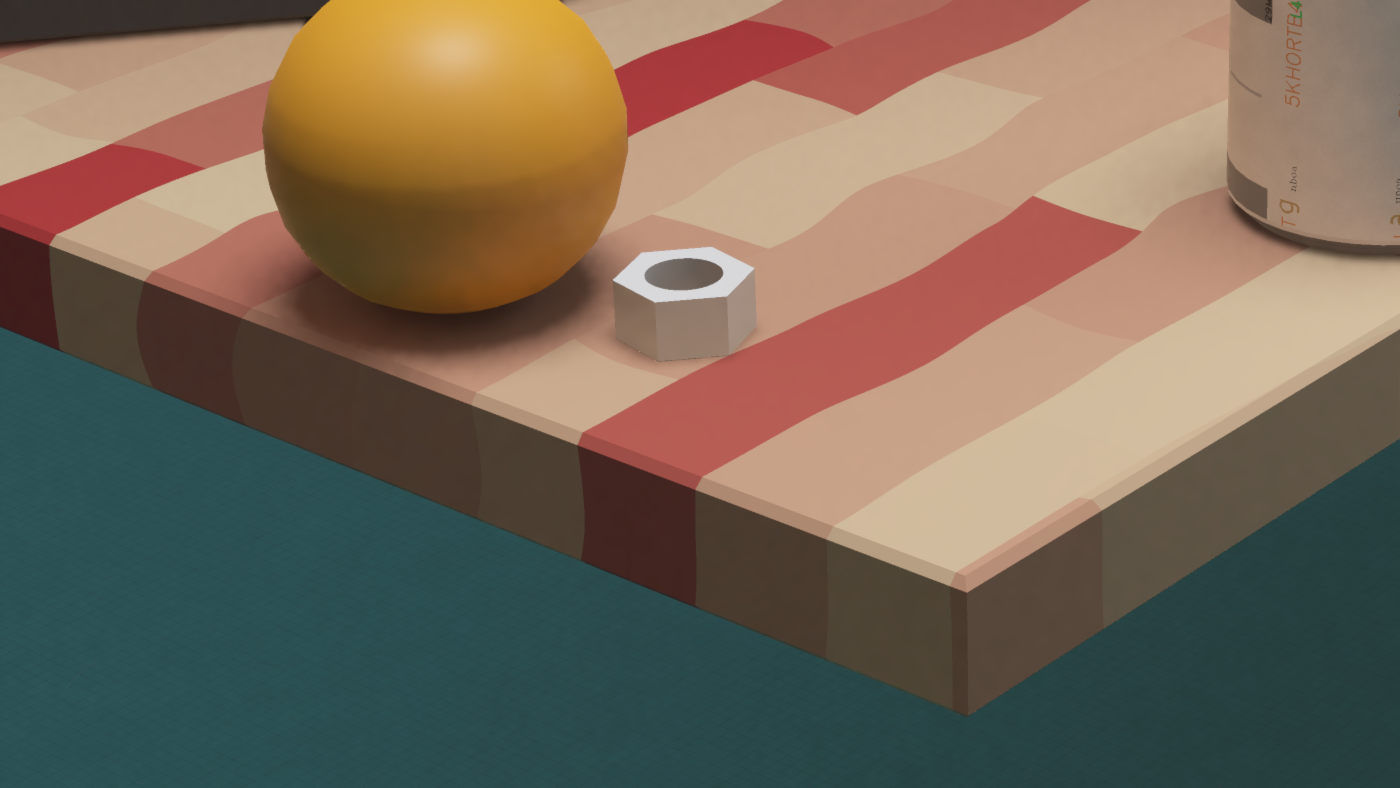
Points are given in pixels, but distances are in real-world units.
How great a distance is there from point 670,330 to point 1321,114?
0.15 m

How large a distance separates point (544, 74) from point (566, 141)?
0.01 meters

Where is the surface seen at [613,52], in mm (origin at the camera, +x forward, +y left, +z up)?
(961, 21, 84)

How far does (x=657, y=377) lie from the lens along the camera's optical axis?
79.2 cm

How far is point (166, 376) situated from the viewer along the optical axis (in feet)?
2.81

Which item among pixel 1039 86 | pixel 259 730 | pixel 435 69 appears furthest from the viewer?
pixel 259 730

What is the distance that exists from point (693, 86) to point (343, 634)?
4.611 feet

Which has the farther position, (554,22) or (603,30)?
(603,30)

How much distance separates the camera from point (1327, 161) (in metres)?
0.82

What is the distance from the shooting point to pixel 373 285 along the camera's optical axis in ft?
2.63

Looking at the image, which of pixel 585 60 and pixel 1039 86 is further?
pixel 1039 86

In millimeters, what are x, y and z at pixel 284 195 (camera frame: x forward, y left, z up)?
(802, 86, 41)

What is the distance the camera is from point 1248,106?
32.88 inches

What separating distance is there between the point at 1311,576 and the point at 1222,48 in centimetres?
141.5

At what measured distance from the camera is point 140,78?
0.96 meters

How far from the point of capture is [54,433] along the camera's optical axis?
2572 mm

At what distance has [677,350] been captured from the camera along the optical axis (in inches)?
31.40
